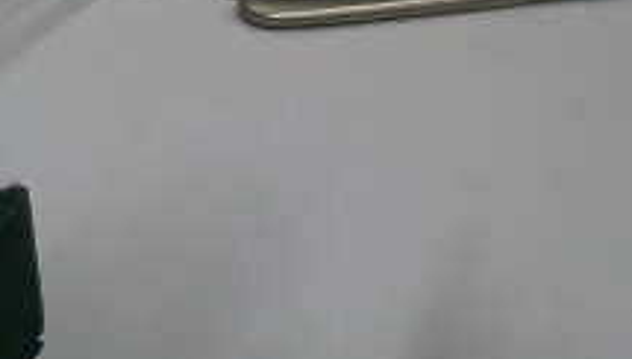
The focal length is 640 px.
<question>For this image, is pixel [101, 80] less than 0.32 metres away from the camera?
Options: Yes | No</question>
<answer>Yes</answer>
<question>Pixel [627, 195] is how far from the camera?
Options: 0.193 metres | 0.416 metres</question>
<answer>0.193 metres</answer>
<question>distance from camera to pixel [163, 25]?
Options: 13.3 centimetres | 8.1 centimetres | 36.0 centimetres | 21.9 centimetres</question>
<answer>21.9 centimetres</answer>
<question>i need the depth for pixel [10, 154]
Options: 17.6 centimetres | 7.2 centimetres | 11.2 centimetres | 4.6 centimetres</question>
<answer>17.6 centimetres</answer>
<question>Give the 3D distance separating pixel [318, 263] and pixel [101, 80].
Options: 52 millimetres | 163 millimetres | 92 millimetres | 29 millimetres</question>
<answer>92 millimetres</answer>
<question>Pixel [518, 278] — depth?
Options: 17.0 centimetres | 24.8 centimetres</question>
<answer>17.0 centimetres</answer>
